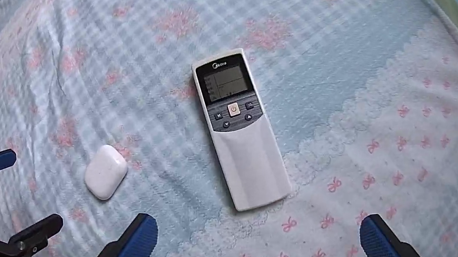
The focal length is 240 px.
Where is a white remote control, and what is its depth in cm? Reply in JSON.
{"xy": [248, 154], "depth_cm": 22.3}
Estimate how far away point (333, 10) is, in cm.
24.9
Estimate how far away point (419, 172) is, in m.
0.237
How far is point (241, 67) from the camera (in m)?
0.228
